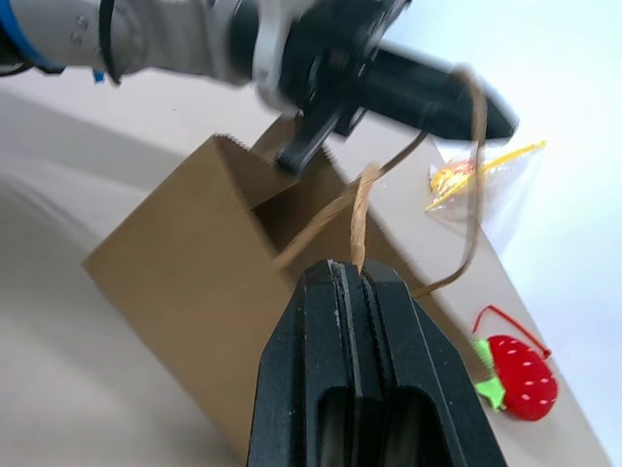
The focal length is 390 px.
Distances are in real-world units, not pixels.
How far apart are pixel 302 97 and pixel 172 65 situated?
0.267ft

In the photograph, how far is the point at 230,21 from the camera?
0.18 metres

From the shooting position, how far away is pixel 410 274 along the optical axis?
0.24 m

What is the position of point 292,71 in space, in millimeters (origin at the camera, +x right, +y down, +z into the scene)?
(-6, -73, 171)

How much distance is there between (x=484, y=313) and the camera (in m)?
0.52

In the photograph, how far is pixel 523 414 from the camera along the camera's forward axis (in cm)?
39.5

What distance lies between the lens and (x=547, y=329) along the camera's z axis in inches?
21.96

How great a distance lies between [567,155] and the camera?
1.940ft

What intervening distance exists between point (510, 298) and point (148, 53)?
0.60 meters

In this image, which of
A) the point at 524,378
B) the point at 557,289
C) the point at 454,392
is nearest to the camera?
the point at 454,392

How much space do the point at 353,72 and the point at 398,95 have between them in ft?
0.08

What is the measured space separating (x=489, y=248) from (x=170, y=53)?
62.1 centimetres

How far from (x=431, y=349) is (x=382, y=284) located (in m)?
0.01

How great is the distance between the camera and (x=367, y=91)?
0.567ft

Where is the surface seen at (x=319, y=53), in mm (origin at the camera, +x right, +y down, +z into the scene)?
(6, -79, 165)

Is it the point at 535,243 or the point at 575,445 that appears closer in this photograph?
the point at 575,445

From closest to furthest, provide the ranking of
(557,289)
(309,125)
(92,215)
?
(309,125), (92,215), (557,289)

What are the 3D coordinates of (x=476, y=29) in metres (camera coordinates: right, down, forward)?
(0.343, -0.412, 0.761)

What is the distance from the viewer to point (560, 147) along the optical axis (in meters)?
0.60

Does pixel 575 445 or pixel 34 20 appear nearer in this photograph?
pixel 34 20

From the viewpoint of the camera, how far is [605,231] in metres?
0.53

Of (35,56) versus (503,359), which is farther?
(503,359)

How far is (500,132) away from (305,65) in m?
0.09
